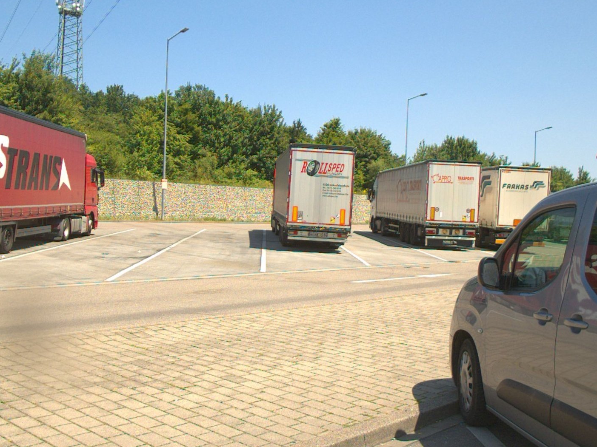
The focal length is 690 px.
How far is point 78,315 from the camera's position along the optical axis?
9885mm

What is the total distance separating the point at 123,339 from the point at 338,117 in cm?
6387

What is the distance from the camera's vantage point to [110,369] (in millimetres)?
6092

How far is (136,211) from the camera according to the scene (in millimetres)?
46727

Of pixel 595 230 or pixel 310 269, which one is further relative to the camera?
pixel 310 269

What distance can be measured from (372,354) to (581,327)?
3.66 metres

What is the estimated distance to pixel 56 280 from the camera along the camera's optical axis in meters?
15.0

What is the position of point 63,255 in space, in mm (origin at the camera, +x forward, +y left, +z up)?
(20561, 7104, -908)

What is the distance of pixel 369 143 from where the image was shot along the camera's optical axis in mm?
72002

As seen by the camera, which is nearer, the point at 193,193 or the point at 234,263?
the point at 234,263

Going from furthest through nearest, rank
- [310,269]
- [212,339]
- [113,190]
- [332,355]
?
[113,190], [310,269], [212,339], [332,355]

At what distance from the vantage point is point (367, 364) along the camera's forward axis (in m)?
6.75

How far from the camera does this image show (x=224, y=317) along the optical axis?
9.02m

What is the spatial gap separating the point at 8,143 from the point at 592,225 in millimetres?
18615

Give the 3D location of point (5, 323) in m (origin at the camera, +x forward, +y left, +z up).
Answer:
(9.06, 3.90, -1.27)

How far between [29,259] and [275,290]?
843 cm

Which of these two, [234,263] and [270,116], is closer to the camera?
[234,263]

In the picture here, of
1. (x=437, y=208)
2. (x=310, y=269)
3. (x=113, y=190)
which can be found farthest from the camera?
(x=113, y=190)

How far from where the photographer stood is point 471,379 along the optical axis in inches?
218

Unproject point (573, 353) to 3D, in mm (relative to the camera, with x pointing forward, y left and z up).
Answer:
(3725, -1470, -663)

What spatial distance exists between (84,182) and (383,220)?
825 inches

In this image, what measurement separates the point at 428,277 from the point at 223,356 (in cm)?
1172

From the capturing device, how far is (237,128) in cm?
5820
